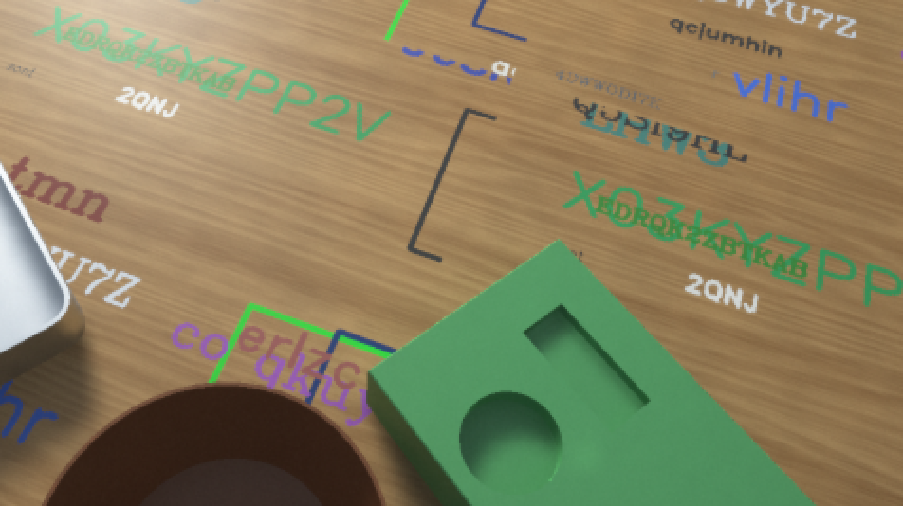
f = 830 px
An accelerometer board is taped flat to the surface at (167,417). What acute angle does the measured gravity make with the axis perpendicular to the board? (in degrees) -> 71
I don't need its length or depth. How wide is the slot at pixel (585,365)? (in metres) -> 0.02
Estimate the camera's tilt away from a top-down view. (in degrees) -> 29
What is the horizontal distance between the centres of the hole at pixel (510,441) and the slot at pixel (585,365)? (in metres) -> 0.04
